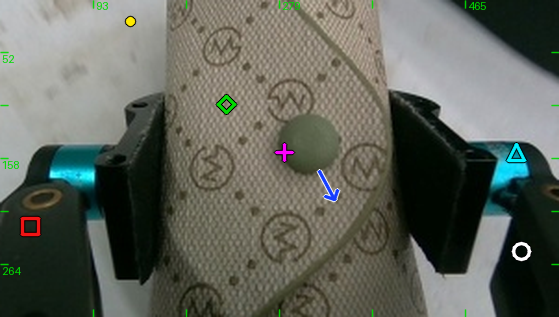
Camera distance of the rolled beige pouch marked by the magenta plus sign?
8.1 cm
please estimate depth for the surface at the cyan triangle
8.5 cm
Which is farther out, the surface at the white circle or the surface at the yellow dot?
the surface at the yellow dot
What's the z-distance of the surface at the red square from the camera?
6.1 cm
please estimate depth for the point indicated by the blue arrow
8.0 cm
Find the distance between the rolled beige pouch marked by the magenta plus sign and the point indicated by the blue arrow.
1.3 cm
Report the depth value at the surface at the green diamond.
8.4 cm
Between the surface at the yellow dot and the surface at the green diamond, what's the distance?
8.0 cm
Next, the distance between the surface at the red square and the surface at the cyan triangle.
9.2 cm
